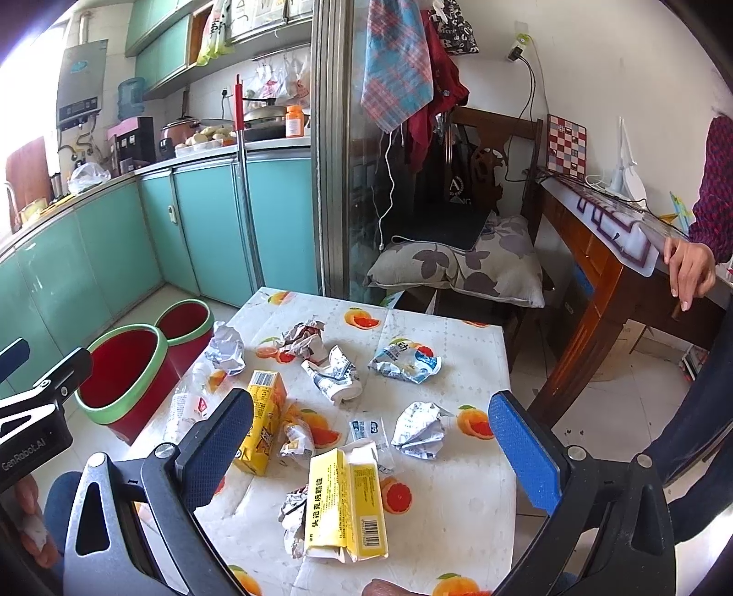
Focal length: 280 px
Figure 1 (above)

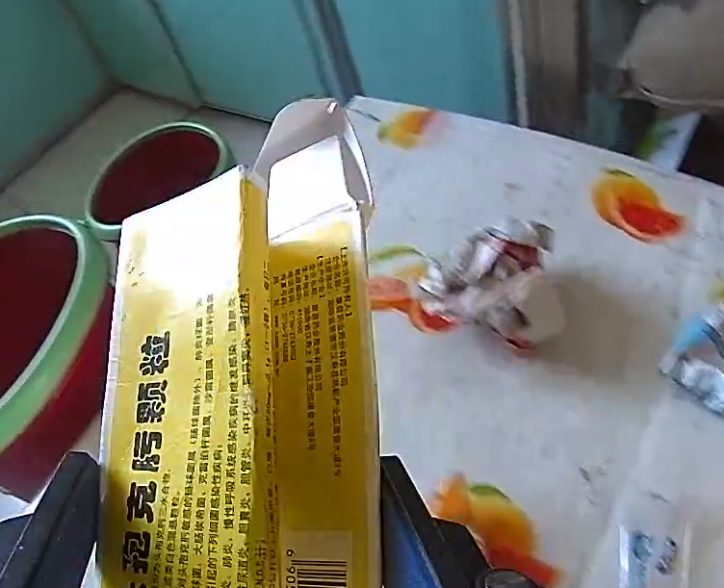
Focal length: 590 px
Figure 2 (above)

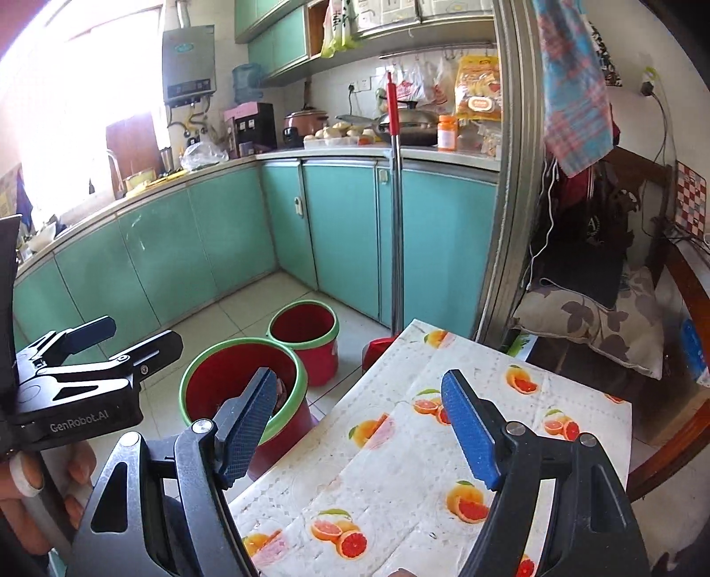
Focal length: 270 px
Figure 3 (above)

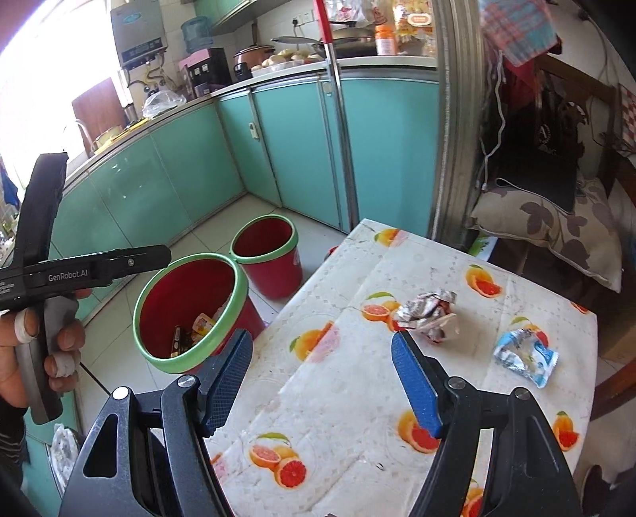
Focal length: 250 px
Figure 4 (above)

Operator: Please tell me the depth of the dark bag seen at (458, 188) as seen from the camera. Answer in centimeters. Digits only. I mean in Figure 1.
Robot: 106.4
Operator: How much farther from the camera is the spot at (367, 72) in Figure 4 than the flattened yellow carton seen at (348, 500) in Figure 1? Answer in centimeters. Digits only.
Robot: 28.8
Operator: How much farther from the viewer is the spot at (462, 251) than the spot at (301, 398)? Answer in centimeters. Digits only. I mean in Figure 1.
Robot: 34.4
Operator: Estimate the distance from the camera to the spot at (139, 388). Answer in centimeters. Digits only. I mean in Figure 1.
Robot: 34.2
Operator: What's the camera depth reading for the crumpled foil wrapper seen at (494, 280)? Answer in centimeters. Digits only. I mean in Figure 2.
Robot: 32.2
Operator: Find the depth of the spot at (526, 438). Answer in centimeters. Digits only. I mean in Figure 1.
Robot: 7.5
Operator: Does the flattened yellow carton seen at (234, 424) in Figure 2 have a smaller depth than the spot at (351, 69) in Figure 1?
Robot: Yes
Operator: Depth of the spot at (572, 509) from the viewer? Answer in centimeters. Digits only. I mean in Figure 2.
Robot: 28.9
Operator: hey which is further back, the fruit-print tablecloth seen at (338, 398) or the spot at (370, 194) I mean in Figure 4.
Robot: spot at (370, 194)
